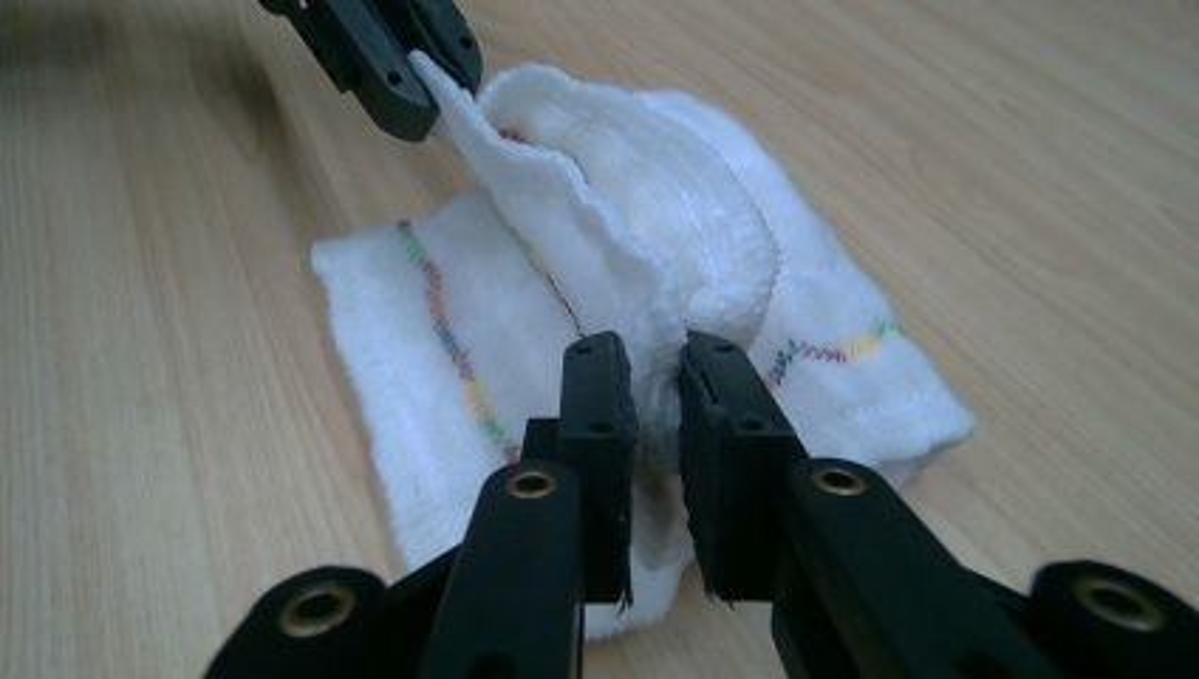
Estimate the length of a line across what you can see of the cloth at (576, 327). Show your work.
Real size ≈ 13.5 cm
Opposite edges: (379, 471), (784, 177)
Size in pixels = √((784 − 379)² + (471 − 177)²) = 500 px
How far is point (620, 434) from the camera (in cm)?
7.4
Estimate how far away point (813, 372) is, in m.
0.132
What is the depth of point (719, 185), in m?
0.118
